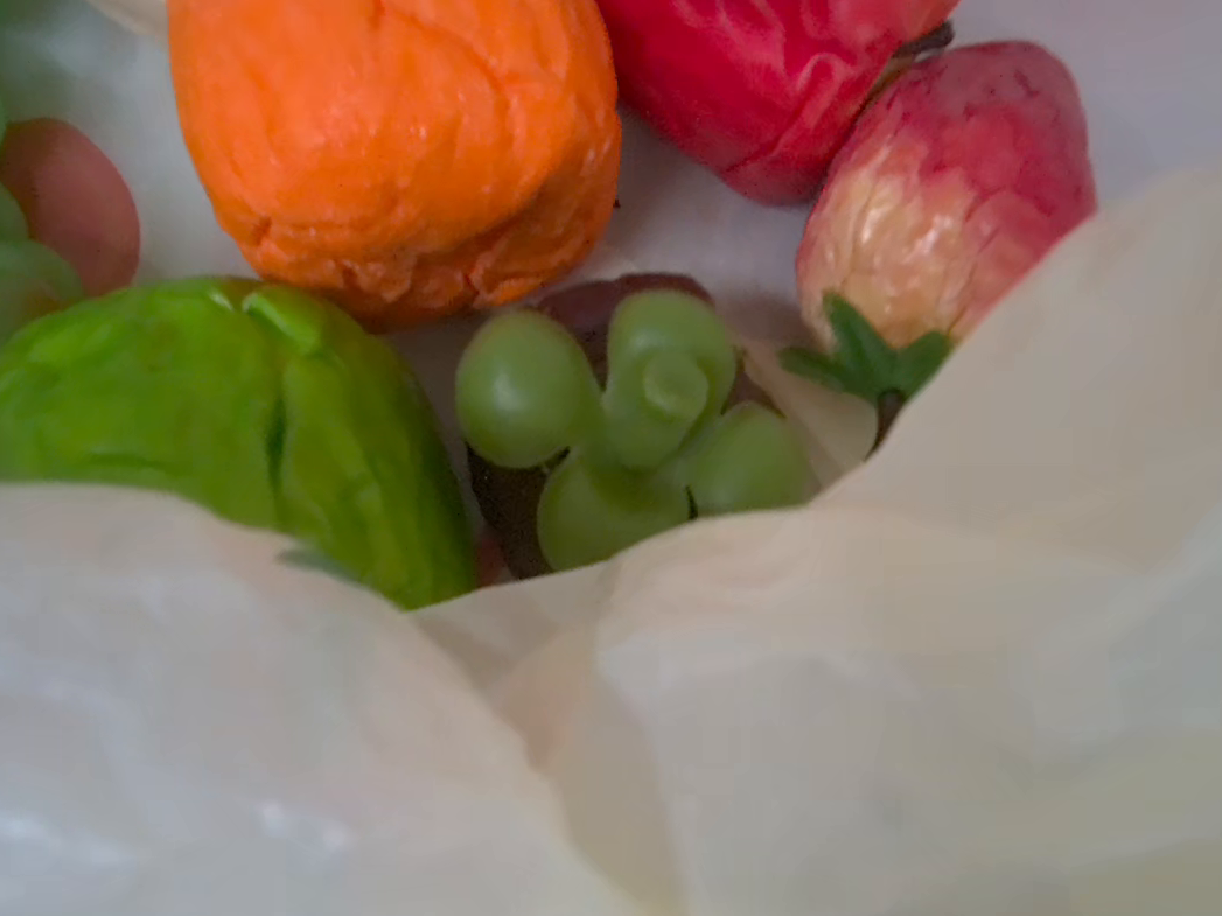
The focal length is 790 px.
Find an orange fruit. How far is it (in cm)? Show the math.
Pixel: (389, 50)
Edges: (179, 118), (608, 45)
Apparent span = √((608 - 179)² + (118 - 45)²) = 435 px
True span ≈ 6.4 cm
Depth = focal length · true span / apparent span = 790 · 6.4 / 435 = 11.6 cm
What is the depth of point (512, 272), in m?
0.14
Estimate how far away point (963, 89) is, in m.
0.13
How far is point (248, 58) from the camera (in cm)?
11.1
